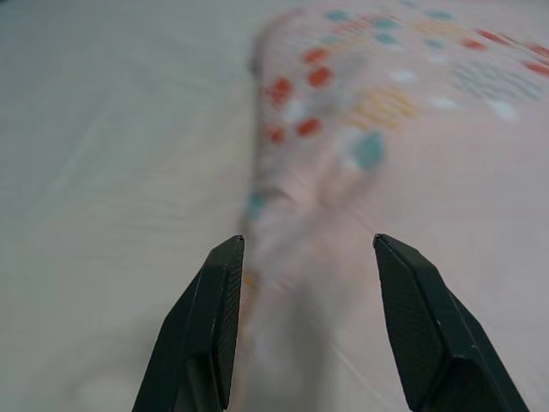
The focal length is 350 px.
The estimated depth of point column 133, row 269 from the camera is 13.4 inches.
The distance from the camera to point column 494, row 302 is 6.4 inches.
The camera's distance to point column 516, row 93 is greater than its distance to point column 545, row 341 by 3.8 inches.
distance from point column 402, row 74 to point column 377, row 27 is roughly 4.5 inches
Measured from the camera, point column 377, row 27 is 14.2 inches away.
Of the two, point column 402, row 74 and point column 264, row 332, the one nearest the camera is point column 264, row 332.
